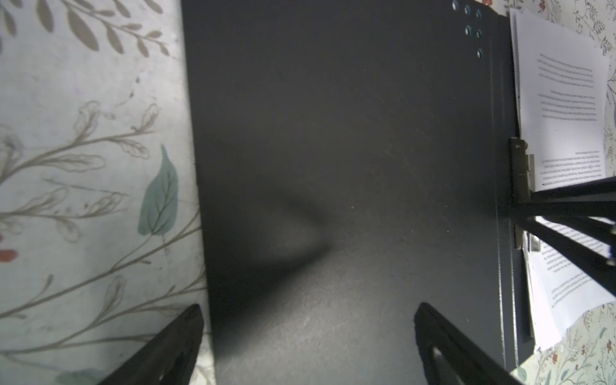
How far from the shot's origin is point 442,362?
0.265ft

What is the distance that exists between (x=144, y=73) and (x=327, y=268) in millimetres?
121

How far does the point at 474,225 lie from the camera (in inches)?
6.99

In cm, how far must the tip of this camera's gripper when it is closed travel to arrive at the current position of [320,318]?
3.2

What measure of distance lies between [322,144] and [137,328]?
11.4cm

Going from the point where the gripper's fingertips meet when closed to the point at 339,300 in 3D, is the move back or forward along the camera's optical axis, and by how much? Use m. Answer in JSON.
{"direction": "forward", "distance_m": 0.032}

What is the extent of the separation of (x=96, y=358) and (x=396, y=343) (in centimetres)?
15.6

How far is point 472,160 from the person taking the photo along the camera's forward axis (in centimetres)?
17.7

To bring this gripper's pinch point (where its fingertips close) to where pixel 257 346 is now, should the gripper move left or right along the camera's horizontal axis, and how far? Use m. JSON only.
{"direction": "left", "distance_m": 0.024}

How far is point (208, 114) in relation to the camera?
98mm

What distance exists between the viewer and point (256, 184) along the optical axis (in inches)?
4.21

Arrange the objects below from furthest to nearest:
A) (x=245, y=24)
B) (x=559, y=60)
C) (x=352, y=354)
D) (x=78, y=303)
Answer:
(x=559, y=60) → (x=352, y=354) → (x=245, y=24) → (x=78, y=303)

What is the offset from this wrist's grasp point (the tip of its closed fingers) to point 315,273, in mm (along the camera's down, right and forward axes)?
(-9, 5, 25)

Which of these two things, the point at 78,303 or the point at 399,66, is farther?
the point at 399,66

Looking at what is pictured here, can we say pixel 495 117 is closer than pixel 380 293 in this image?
No

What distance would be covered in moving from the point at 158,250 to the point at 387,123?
141 mm

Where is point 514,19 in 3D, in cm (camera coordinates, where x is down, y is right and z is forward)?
(-15.4, 19.7, 20.6)

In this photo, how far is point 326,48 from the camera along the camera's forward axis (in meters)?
0.123

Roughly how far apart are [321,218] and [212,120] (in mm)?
71

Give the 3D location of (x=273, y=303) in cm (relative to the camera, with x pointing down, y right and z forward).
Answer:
(5.3, -1.8, 11.0)

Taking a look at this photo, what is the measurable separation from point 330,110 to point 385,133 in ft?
0.136

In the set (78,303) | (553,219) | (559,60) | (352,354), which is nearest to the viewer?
(78,303)

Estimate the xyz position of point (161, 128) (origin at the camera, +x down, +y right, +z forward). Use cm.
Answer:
(-2.5, -6.2, 9.1)

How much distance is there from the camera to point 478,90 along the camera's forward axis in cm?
18.1

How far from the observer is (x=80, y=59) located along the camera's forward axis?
81 millimetres

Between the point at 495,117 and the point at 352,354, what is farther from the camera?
the point at 495,117

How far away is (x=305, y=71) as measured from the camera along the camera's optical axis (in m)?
0.117
